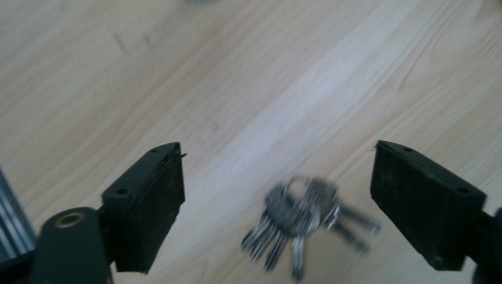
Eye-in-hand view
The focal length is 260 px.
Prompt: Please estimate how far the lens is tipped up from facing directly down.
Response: Approx. 16°

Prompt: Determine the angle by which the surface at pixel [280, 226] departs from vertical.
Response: Approx. 88°

